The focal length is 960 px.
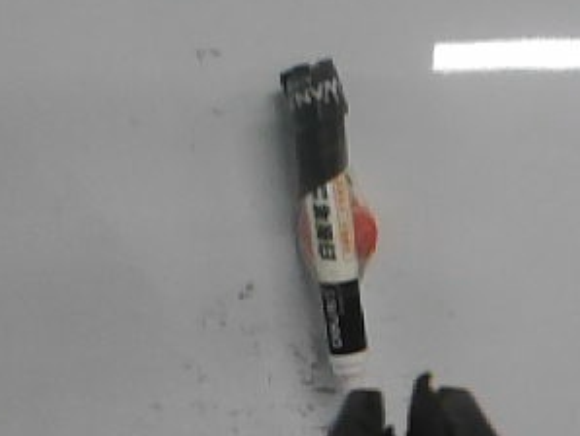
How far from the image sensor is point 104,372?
15.00 inches

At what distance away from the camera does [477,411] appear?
105 mm

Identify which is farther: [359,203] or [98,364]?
[98,364]

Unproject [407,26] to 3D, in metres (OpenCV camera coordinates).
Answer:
(0.043, -0.070, 0.350)

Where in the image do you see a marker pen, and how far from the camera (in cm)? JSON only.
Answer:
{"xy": [326, 224], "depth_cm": 34.0}

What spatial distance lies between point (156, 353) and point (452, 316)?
115 mm

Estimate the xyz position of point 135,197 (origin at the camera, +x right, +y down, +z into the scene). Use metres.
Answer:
(-0.057, -0.007, 0.370)

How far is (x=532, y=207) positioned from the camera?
355 millimetres

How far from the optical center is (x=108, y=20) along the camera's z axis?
1.182ft

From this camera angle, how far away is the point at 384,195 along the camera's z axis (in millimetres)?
361

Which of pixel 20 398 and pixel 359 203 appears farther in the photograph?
pixel 20 398

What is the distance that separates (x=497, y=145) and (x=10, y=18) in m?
0.181

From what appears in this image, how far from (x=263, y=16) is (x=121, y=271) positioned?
0.360 ft

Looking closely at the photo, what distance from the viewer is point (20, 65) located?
0.366 m

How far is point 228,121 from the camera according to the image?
36.2cm

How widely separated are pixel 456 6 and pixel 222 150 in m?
0.101

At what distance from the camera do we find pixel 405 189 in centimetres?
36.0
